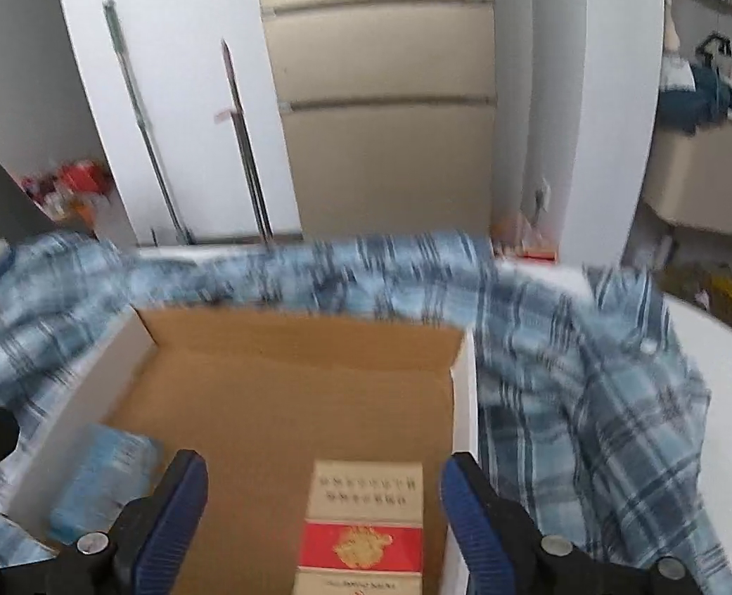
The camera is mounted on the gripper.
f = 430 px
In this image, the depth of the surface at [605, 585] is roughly 61mm.
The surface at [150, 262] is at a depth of 397mm.
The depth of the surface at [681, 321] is 312mm.
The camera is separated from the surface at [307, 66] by 901mm.
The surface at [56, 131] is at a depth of 2434mm.
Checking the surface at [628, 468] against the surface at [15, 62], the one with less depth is the surface at [628, 468].
